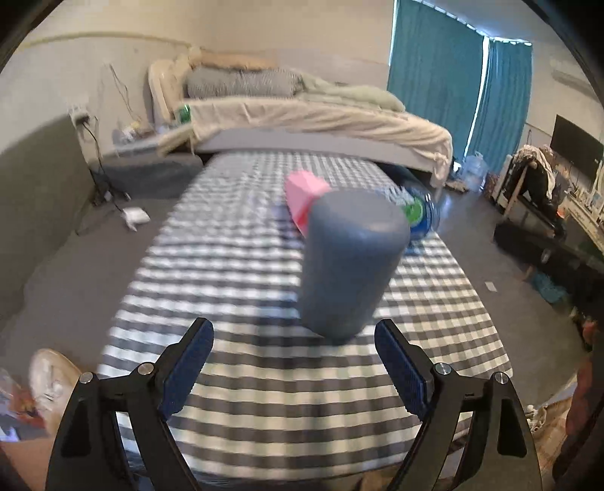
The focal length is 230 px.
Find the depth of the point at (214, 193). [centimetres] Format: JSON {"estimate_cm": 34.8}
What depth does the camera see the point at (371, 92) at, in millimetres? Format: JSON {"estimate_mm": 1574}
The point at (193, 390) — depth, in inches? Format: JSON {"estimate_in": 5.3}
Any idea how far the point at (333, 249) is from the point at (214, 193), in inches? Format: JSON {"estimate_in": 11.1}
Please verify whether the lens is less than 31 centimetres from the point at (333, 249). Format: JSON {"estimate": true}
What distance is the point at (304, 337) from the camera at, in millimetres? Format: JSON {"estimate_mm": 179}
